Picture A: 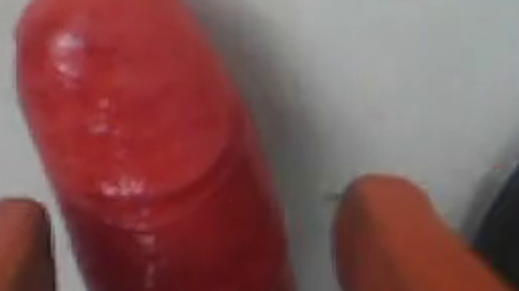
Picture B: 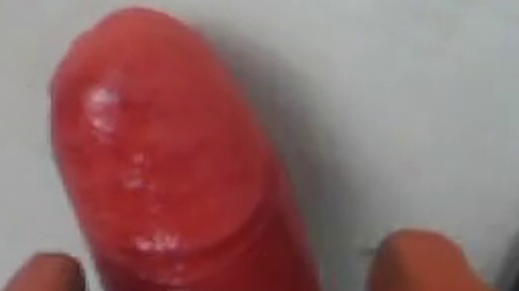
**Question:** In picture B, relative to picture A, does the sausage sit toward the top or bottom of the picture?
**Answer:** bottom

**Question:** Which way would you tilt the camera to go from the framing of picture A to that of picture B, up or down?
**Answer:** up

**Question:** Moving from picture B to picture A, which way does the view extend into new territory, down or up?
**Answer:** down

